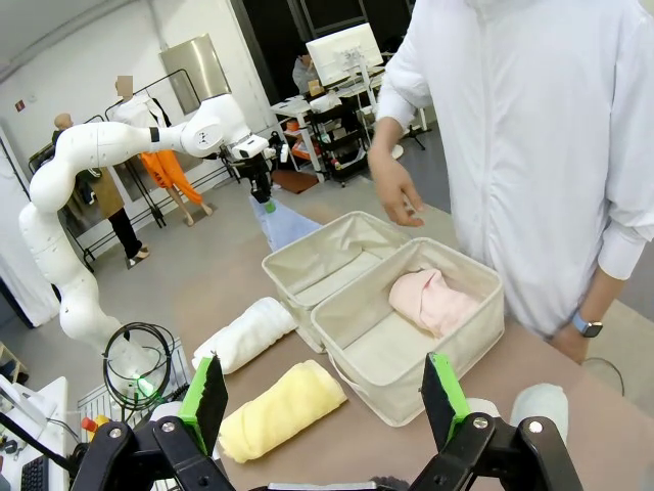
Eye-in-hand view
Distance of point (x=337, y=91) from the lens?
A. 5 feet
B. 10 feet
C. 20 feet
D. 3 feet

B

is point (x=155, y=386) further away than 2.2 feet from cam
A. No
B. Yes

B

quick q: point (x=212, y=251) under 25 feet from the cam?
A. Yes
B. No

A

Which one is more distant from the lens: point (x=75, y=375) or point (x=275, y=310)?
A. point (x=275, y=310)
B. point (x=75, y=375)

B

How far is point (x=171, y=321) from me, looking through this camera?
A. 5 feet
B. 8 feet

B

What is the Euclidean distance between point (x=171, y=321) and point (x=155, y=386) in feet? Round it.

5 feet

